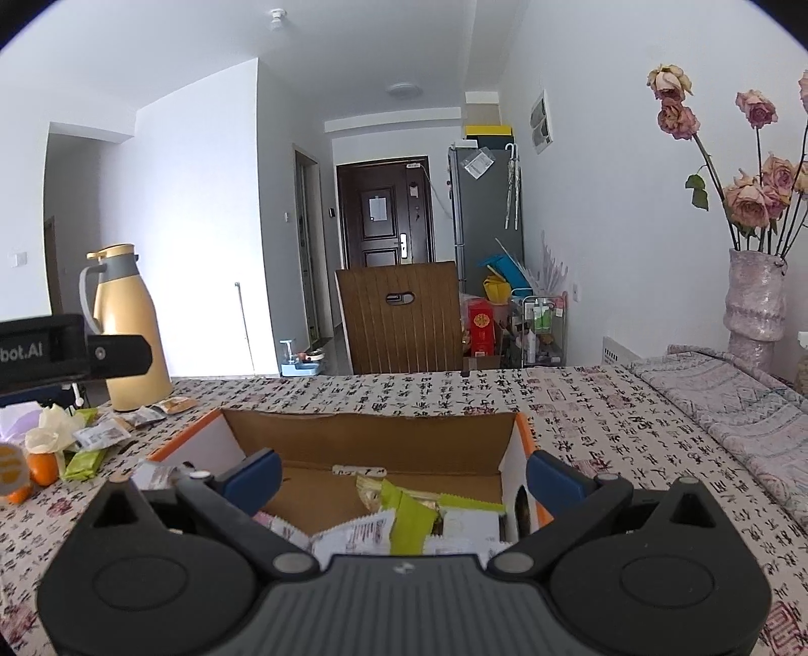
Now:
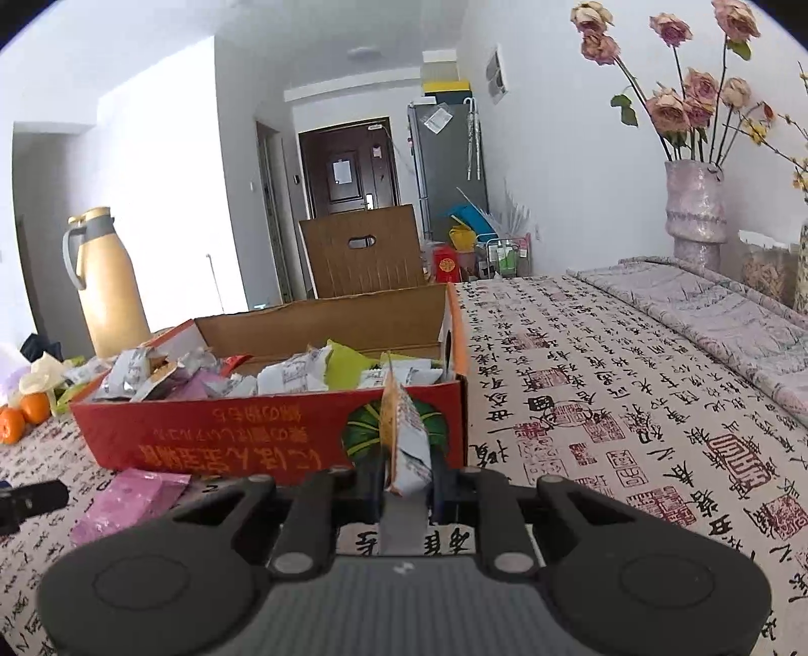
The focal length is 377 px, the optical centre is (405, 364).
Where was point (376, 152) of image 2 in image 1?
[413, 191]
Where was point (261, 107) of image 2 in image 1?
[300, 136]
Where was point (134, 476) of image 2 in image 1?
hidden
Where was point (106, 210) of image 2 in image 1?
[130, 247]
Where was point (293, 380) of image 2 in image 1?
hidden
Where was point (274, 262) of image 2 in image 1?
[303, 296]
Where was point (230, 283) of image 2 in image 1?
[257, 315]
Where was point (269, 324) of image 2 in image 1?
[306, 430]
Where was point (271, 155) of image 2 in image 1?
[308, 185]
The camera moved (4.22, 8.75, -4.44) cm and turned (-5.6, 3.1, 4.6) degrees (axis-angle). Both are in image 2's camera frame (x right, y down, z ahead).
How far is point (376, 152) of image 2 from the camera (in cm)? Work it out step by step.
Match in image 1: (413, 191)
Lens distortion: too large to triangulate
Depth ≈ 417.2 cm
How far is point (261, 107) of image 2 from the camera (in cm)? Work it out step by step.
Match in image 1: (300, 136)
Lens distortion: too large to triangulate
Depth ≈ 292.8 cm
